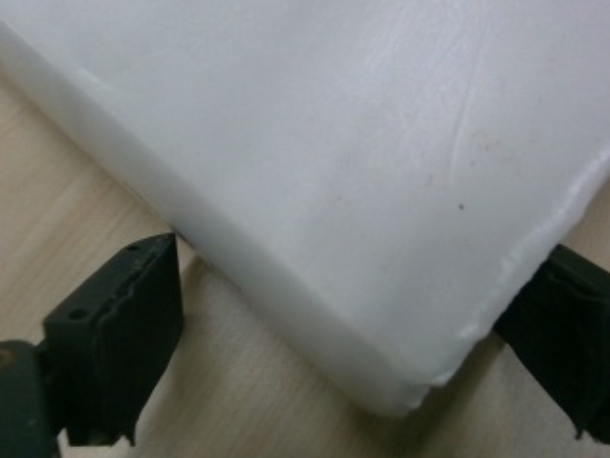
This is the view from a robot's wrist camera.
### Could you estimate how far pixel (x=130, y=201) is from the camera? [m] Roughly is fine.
0.11 meters.

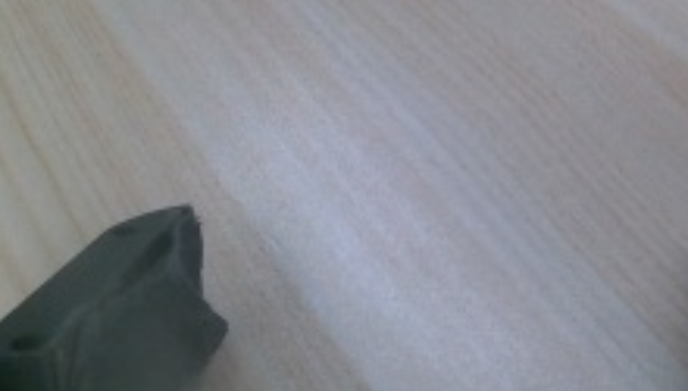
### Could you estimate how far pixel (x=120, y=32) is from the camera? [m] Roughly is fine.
0.14 meters.

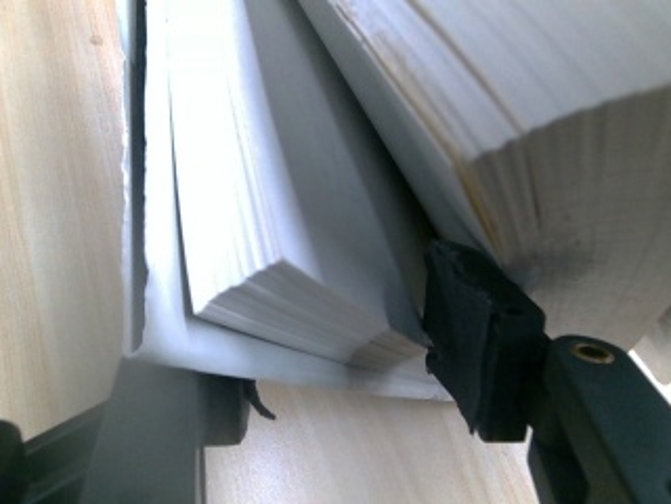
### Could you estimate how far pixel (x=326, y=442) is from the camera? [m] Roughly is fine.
0.18 meters.

